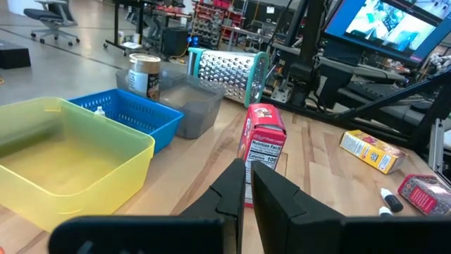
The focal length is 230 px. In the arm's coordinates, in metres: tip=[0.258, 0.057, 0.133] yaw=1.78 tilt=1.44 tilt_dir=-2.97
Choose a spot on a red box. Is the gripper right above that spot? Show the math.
Red box: pixel (264, 137)
Going straight down, the gripper lands: below the picture
Gap right in the picture ≈ 0.047 m
Gap up in the picture ≈ 0.146 m
Picture right, in the arm's axes = (cos(yaw), sin(yaw)) = (cos(1.78), sin(1.78)) = (-0.208, 0.978)
Picture up, in the arm's axes = (-sin(yaw), cos(yaw)) = (-0.978, -0.208)
Move = gap right × picture right + gap up × picture up = 0.047 × (-0.208, 0.978) + 0.146 × (-0.978, -0.208) = (-0.153, 0.016) m
Goal = tip + move = (0.258, 0.057) + (-0.153, 0.016) = (0.105, 0.073) m
Distance to move = √((-0.153)² + 0.016²) = 0.154 m
Lined up (within 0.02 m)? 0.154 ≥ 0.02, so no
